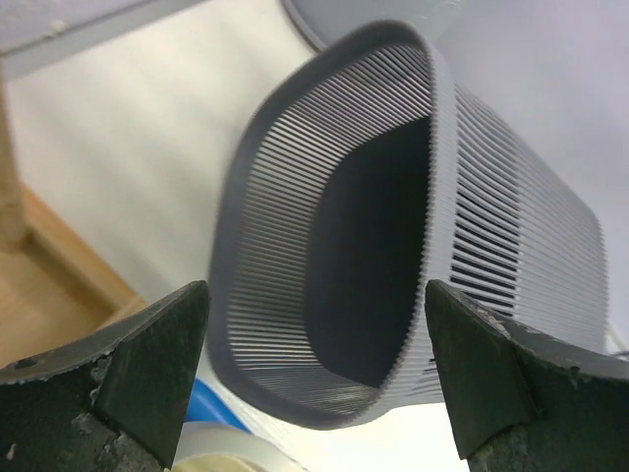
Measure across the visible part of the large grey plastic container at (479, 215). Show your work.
Physical size ≈ 28.6 cm
Opposite edges: (211, 273), (548, 168)
Size in the image = √((548 - 211)² + (273 - 168)²) = 353 px
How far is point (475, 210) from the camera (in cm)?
20.0
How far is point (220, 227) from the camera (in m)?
0.364
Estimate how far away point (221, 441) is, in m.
0.147
